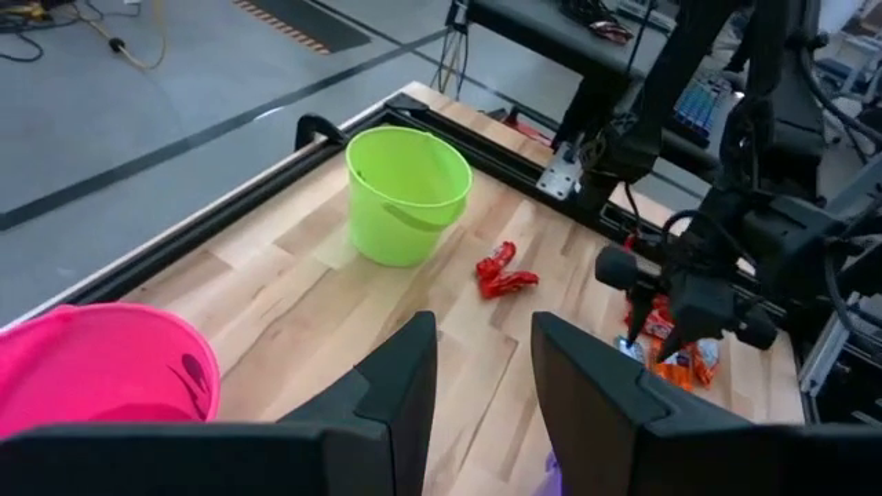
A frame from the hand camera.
How far in front of the end effector tip, along its axis, is the pink cup at x=108, y=363? Reply in plain English.

Roughly 17.9 centimetres ahead of the tips.

In which lateral direction, left or right, does the pink cup at x=108, y=363 sit relative to the gripper? Reply in plain English.

Looks like left.

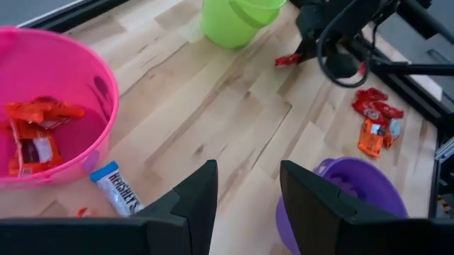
How far in front of the end effector tip, along its axis, is the pink cup at x=51, y=67? Reply in plain English.

Roughly 15.9 centimetres ahead of the tips.

In which lateral direction, left or right, does the pink cup at x=51, y=67 sit relative to the gripper? Reply in plain English.

Looks like left.

